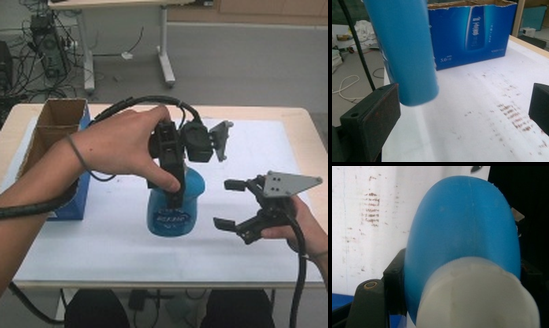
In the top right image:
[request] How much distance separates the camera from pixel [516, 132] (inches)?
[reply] 9.7 in.
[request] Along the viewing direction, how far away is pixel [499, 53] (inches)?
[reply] 18.4 in.
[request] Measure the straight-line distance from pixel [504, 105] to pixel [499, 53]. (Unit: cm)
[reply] 22.8 cm.
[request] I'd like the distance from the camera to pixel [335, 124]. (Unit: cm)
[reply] 162.8 cm.
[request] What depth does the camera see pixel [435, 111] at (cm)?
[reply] 30.9 cm.
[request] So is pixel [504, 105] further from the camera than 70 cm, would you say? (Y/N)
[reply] N.
